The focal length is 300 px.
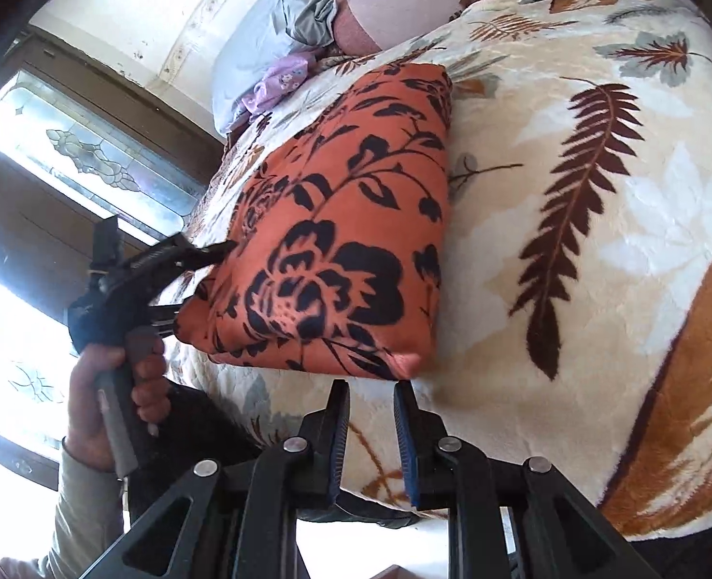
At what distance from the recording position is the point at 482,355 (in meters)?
0.12

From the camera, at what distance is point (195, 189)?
3.625 ft

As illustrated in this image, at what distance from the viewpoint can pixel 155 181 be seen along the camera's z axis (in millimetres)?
965

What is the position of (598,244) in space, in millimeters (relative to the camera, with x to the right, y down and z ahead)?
(106, -22, 98)

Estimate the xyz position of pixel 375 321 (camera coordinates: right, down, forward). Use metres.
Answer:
(0.007, 0.011, 0.102)

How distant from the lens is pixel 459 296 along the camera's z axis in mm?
135

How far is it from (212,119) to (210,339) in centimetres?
136.9

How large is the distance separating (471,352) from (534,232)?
6.6cm

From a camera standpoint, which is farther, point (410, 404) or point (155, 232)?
point (155, 232)

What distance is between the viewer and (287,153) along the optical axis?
274mm

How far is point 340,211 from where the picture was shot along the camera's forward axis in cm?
12.3

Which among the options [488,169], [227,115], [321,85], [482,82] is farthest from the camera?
[227,115]

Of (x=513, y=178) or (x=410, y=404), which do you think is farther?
(x=513, y=178)

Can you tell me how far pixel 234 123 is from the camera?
739 millimetres

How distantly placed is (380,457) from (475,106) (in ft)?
0.89

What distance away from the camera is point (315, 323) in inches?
4.36

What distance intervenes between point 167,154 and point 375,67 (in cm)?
102.1

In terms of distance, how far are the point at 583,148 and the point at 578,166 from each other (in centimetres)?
1.9

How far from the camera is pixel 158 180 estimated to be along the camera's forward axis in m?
0.98

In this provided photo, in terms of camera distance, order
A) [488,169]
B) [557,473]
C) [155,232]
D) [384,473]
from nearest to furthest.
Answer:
[557,473] → [384,473] → [488,169] → [155,232]

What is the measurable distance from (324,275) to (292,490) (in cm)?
7.6

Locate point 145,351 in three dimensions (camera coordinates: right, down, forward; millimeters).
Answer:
(-161, 44, 181)

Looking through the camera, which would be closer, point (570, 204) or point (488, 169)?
point (570, 204)
